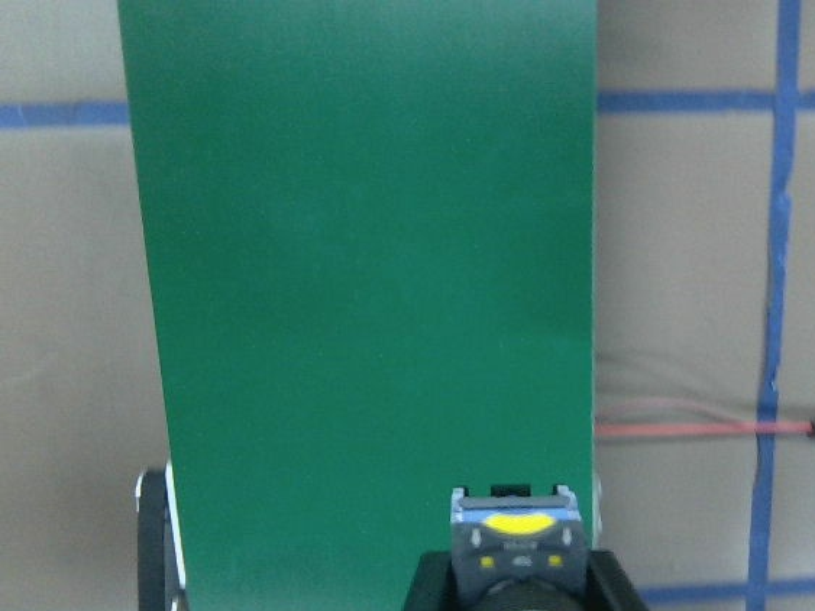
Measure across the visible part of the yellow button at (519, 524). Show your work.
Actual size ≈ 1.5 cm
Opposite edges: (487, 525), (555, 523)
Size in the image = √((555 - 487)² + (525 - 523)²) = 68 px
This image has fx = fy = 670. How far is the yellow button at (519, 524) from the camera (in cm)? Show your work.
Depth = focal length · actual size / size in the image = 670 · 1.5 / 68 = 14.8 cm
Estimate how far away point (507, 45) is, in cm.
21.4
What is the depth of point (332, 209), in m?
0.22
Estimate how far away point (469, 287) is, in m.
0.23
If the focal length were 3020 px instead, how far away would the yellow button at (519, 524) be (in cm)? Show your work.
Depth = focal length · actual size / size in the image = 3020 · 1.5 / 68 = 66.6 cm
